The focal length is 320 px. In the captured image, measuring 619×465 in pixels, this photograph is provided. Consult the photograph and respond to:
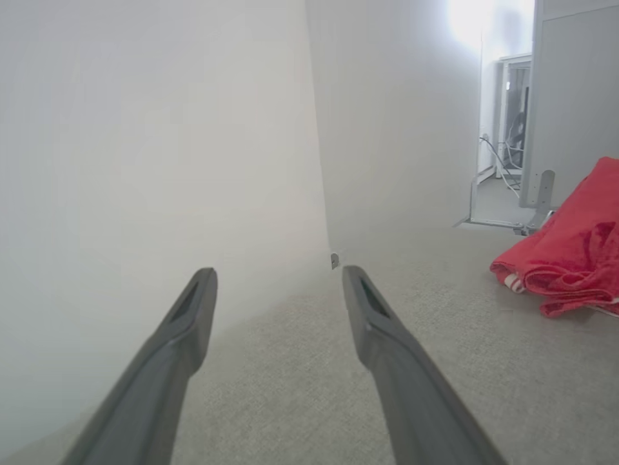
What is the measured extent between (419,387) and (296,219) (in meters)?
0.545

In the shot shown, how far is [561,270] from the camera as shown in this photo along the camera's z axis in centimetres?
33.1

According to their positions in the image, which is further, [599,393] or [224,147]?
[224,147]

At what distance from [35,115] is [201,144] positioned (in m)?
0.194

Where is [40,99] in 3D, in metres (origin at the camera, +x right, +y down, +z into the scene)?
(-0.274, -0.136, 0.291)

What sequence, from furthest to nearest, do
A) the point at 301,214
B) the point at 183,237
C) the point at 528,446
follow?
the point at 301,214 → the point at 183,237 → the point at 528,446

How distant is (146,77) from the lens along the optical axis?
0.363 metres

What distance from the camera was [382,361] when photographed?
76 millimetres

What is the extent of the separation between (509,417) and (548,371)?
59mm

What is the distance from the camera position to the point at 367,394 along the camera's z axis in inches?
9.36

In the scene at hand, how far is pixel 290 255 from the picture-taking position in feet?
1.980

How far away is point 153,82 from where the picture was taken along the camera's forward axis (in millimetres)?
372

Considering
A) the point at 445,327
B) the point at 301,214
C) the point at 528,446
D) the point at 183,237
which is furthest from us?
the point at 301,214

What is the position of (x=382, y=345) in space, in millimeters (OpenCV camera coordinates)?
(17, 26, 76)

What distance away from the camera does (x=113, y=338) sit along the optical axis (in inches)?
15.33

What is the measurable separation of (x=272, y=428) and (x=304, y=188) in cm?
44.5

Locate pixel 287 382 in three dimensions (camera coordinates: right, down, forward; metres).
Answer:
(-0.018, 0.123, 0.262)

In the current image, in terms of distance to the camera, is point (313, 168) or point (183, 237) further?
point (313, 168)

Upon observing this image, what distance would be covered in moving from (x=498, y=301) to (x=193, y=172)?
0.400 meters

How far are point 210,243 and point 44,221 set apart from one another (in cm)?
21.0

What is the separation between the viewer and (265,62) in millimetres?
495

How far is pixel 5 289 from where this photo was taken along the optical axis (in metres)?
0.304

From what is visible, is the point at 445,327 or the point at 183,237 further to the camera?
the point at 183,237
